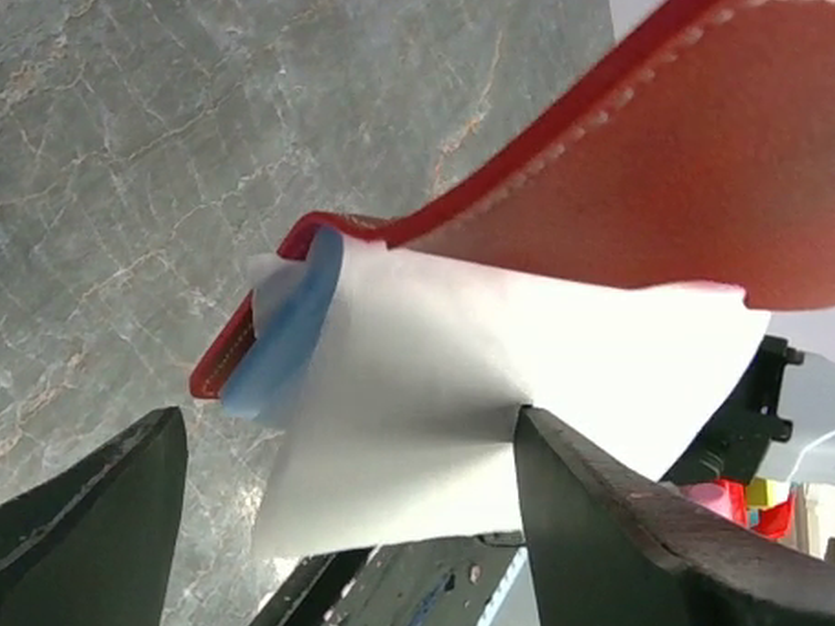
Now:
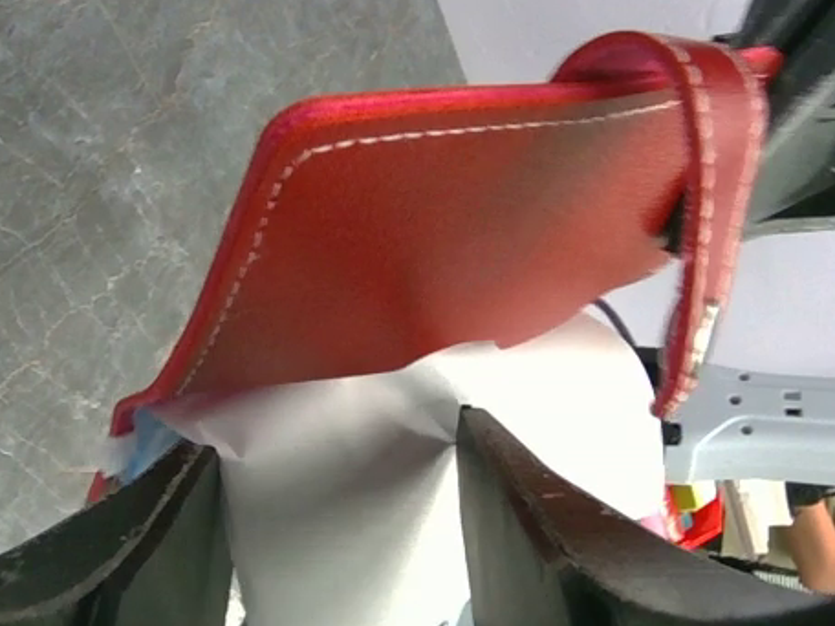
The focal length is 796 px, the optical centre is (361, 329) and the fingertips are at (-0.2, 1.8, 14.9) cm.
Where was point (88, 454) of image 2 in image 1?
[197, 351]
